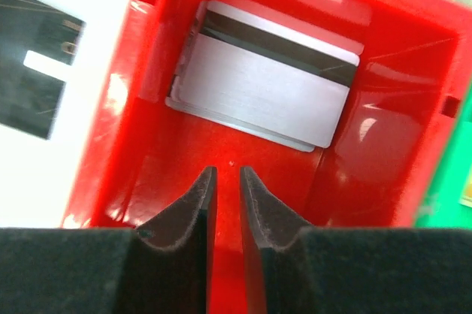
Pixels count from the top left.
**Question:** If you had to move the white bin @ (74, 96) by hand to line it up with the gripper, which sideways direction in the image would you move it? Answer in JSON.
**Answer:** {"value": "right"}

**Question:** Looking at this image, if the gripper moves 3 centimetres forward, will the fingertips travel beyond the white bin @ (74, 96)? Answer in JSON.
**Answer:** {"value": false}

